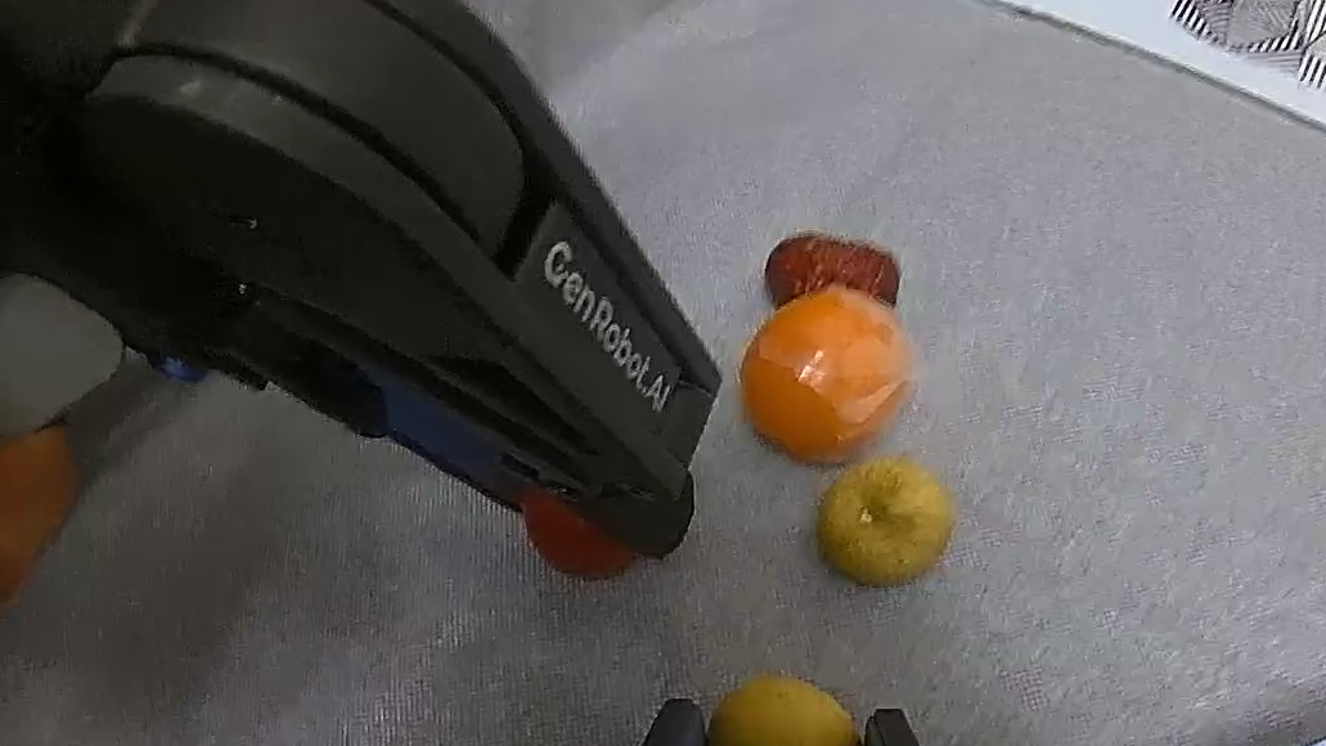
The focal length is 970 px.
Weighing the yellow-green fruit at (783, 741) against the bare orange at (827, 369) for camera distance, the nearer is the yellow-green fruit.
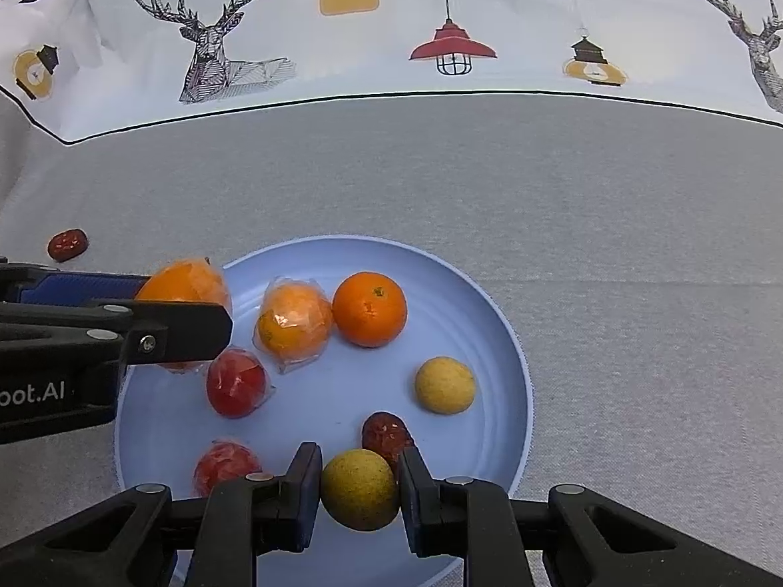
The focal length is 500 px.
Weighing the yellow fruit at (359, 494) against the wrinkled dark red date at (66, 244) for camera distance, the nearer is the yellow fruit.
